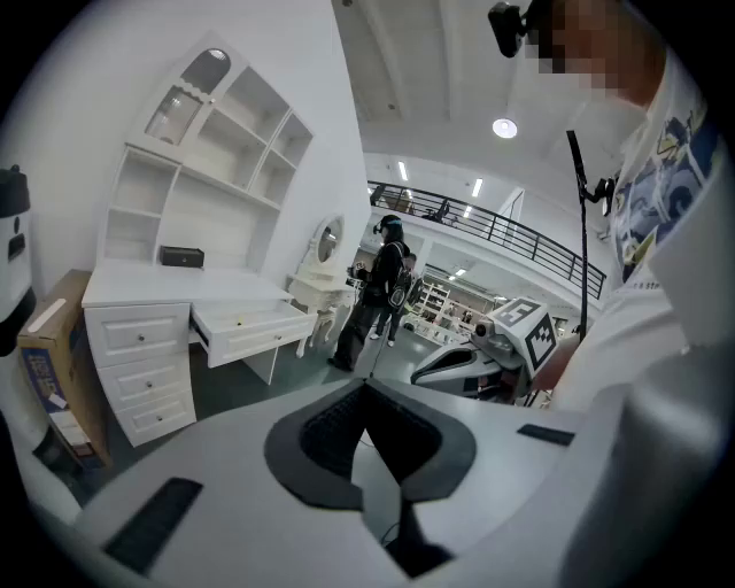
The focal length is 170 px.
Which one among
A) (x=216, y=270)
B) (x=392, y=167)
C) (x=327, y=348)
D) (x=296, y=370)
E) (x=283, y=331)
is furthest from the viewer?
(x=392, y=167)

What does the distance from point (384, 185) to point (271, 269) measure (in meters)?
4.447

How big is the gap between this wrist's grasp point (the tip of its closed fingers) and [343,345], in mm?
1809

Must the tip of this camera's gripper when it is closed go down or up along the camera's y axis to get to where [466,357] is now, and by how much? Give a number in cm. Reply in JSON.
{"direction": "down", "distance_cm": 2.8}

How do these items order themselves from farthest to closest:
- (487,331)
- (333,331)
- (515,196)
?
(515,196), (333,331), (487,331)

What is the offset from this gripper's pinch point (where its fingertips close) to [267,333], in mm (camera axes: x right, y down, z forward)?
(-398, 105, 525)

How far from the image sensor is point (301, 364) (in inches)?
64.54

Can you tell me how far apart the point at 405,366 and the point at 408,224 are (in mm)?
3227

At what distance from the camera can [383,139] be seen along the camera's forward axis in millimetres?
3986

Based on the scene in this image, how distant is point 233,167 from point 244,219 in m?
0.367

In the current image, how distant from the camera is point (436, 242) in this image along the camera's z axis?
3815 millimetres

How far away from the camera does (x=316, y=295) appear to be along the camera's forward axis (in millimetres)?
1571

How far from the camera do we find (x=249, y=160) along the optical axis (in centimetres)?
77.8

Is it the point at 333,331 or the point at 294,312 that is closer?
the point at 294,312

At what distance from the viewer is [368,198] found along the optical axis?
2.387 metres

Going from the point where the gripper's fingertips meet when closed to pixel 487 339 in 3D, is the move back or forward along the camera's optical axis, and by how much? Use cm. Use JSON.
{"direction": "forward", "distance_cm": 7.8}

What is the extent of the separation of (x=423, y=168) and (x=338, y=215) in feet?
15.608

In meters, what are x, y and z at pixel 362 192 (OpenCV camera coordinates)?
(-0.025, -1.404, 2.185)

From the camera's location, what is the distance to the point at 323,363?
72.12 inches

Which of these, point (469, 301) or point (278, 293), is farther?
point (469, 301)

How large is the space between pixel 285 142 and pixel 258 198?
58.5 cm

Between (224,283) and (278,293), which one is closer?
(224,283)

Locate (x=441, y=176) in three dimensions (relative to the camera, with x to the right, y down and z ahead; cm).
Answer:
(249.4, -380.9, 468.5)

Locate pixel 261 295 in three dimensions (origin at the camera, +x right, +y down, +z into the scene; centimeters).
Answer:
(-52.8, 0.8, 81.5)

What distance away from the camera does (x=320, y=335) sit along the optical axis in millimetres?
2301

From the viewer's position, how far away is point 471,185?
14.643 ft

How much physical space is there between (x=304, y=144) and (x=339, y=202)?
89.4cm
